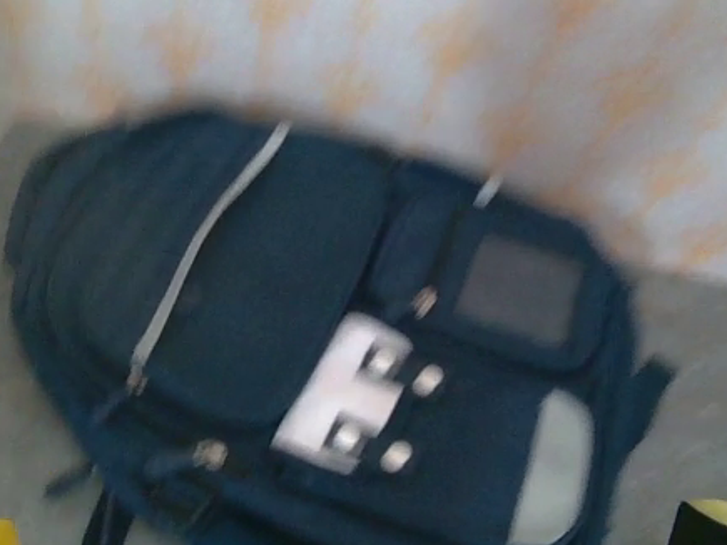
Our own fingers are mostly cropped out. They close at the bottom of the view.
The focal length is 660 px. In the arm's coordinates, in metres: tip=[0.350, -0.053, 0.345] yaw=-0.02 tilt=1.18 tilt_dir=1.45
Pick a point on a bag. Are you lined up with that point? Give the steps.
Bag: pixel (311, 343)
Spot straight below the gripper: below the image
Gap right in the image ≈ 0.039 m
Gap up in the image ≈ 0.229 m
Image right, in the arm's axes = (cos(yaw), sin(yaw)) = (cos(-0.02), sin(-0.02)) = (1.000, -0.020)
Image up, in the arm's axes = (-sin(yaw), cos(yaw)) = (0.020, 1.000)
Move = gap right × image right + gap up × image up = 0.039 × (1.000, -0.020) + 0.229 × (0.020, 1.000) = (0.044, 0.228) m
Goal = tip + move = (0.350, -0.053) + (0.044, 0.228) = (0.394, 0.175) m
Length of the move = √(0.044² + 0.228²) = 0.232 m
Lined up (within 0.02 m)? 0.232 ≥ 0.02, so no
